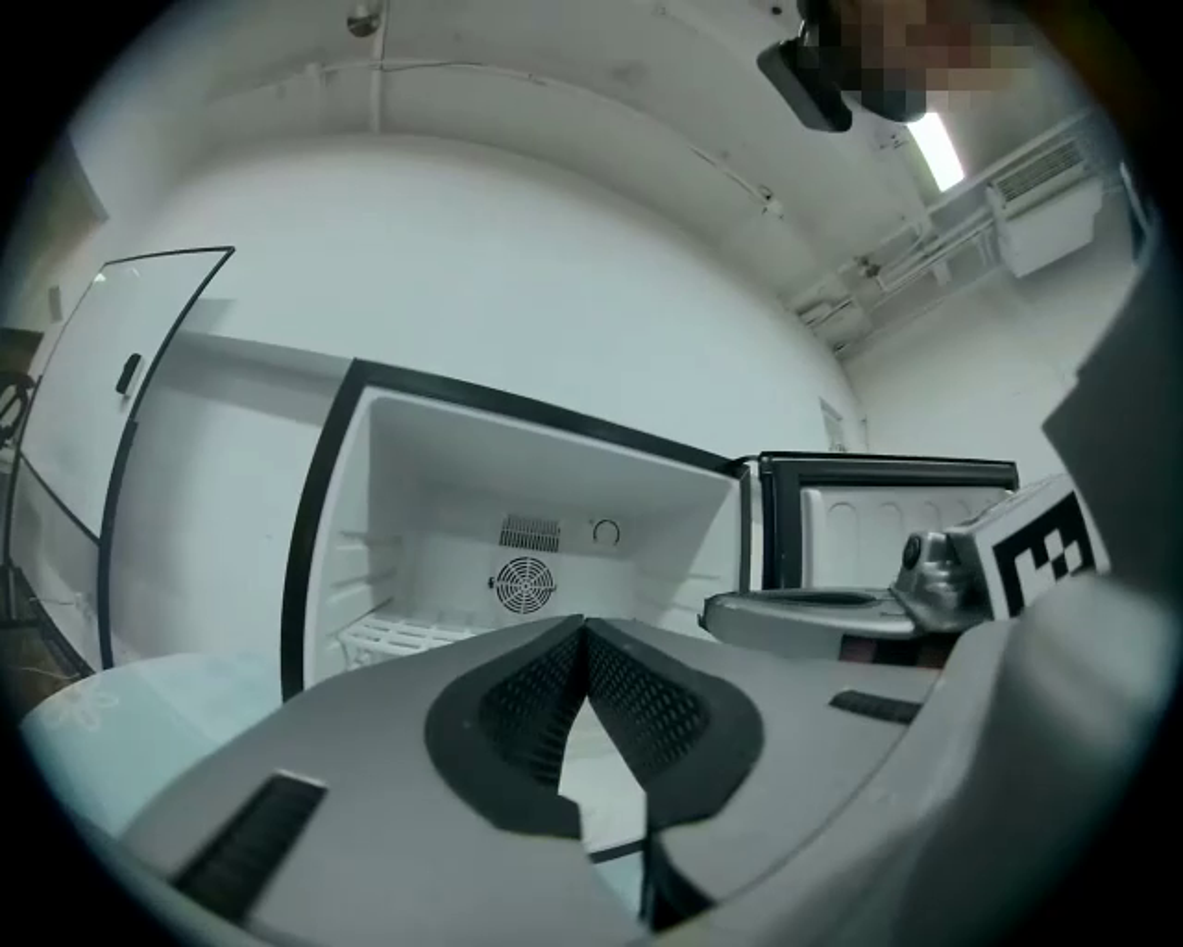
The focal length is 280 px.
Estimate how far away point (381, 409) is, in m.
0.185
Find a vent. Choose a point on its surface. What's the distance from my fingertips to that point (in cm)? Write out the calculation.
Where the fingertips would meet: pixel (610, 601), depth ≈ 11.0 cm
Vent: pixel (524, 587), depth ≈ 37.3 cm
Ahead = object depth - fingertip depth = 37.3 - 11.0 = 26.3 cm
Right of the fingertips ≈ -10.3 cm
Down from the fingertips ≈ 10.7 cm
Distance = √(ahead² + right² + down²) = √(26.3² + (-10.3)² + 10.7²) = 30.2 cm
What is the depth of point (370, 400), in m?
0.175
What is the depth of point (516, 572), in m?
0.375
